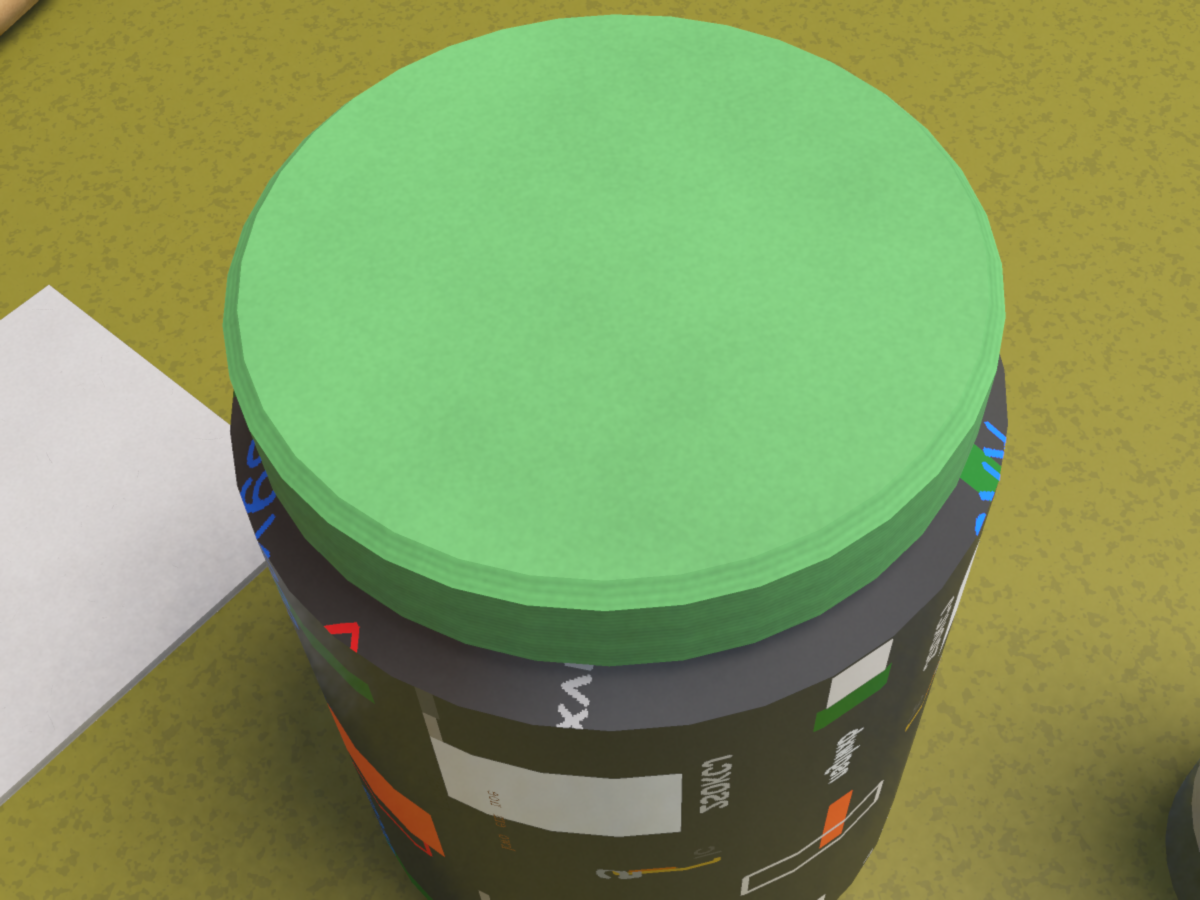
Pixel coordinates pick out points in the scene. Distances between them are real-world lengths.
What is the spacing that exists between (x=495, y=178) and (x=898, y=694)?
74 millimetres

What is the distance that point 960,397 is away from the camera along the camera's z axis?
0.472ft

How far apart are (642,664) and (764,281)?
4.1 centimetres

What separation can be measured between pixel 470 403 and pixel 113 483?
160 mm

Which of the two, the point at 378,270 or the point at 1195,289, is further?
the point at 1195,289

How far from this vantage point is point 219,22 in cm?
36.4

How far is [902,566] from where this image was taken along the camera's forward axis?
152 millimetres

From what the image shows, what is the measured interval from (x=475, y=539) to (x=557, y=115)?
5.7 cm

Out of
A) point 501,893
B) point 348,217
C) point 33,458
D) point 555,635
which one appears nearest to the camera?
point 555,635

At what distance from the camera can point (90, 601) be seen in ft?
0.88

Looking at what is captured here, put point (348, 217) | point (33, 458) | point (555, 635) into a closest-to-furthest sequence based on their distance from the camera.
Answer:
1. point (555, 635)
2. point (348, 217)
3. point (33, 458)

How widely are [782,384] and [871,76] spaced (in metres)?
0.22

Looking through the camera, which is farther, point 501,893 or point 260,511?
point 501,893

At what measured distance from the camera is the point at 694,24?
177 mm

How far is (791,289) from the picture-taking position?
0.500 ft

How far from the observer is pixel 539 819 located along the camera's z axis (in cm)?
16.9

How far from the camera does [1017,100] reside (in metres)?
0.34

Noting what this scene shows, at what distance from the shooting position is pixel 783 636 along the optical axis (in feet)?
0.48

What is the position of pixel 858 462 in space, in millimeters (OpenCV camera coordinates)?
(24, 1, 140)

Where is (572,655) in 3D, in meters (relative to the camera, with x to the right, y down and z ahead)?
(-0.003, 0.020, 0.142)

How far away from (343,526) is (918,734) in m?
0.14

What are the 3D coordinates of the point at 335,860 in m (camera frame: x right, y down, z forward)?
(-0.043, 0.067, 0.241)

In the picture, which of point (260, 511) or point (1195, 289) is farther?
point (1195, 289)
